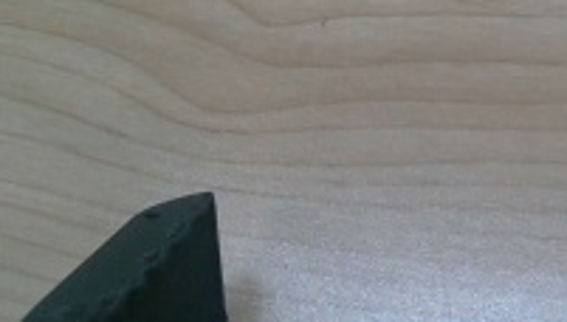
<question>Range to point (114, 60), in cm? Answer in a sentence.</question>
<answer>I'd say 14.4 cm.</answer>
<question>For point (221, 289) and point (379, 7), which is farther from the camera? Answer in a sentence.</question>
<answer>Point (379, 7) lies farther out.</answer>
<question>I need to know: is point (306, 168) over 5 cm from the camera?</question>
<answer>yep</answer>
<question>If I'm looking through this camera, how far away is point (210, 244), in cm? Answer in a sentence.</question>
<answer>That's 8.9 cm.</answer>
<question>From this vantage point, how far off is point (528, 136), in cm? Tell me briefly.</question>
<answer>Close to 11.7 cm.</answer>
<question>Point (114, 60) from point (269, 230), distance, in cm? Answer in a sentence.</question>
<answer>My estimate is 5.5 cm.</answer>
